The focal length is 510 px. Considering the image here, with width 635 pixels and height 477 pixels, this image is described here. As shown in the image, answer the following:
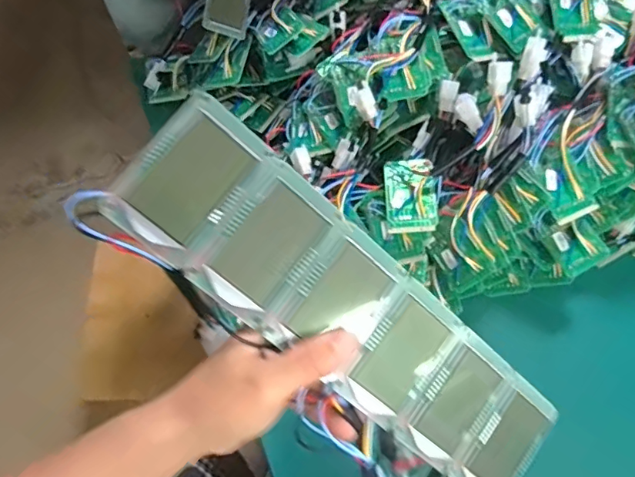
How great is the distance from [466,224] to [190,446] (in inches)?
13.80

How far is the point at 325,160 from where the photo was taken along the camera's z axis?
1.817 ft

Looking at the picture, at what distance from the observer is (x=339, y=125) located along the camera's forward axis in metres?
0.548

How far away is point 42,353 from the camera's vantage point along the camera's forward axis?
1445mm

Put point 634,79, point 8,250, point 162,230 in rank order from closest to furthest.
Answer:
point 162,230 < point 634,79 < point 8,250

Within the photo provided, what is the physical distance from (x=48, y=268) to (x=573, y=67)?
4.577 feet

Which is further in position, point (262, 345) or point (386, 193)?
point (386, 193)

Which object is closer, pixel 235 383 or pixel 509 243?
pixel 235 383

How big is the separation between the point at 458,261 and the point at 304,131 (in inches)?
8.73

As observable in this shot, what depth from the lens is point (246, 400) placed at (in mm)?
247

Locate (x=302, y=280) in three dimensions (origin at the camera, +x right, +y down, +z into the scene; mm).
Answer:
(-8, 22, 264)

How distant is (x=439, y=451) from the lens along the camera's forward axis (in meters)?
0.302

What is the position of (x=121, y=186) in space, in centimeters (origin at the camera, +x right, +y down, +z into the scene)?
(-9.1, -2.4, 24.0)

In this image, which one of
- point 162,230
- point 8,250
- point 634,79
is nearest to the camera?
point 162,230

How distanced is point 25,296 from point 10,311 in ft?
0.188

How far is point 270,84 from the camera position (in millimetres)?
631

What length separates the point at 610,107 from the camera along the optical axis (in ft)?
1.670

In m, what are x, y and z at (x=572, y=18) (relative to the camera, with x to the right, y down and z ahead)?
(0.257, -0.221, 0.514)

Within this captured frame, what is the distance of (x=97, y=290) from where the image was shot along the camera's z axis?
3.704ft

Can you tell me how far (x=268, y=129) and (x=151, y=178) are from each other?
0.385 meters

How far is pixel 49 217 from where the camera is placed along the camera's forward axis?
144.2 cm

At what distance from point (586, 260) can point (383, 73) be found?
0.921 feet
